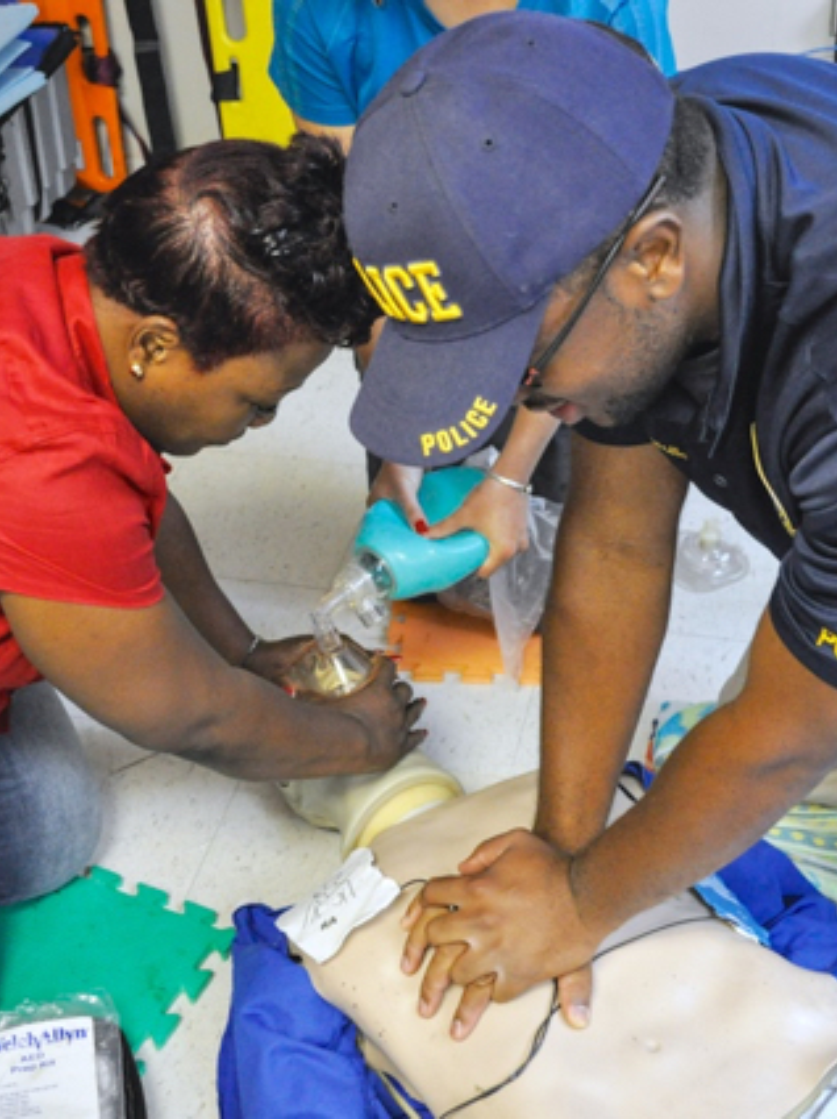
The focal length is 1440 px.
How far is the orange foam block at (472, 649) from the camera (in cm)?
242.2
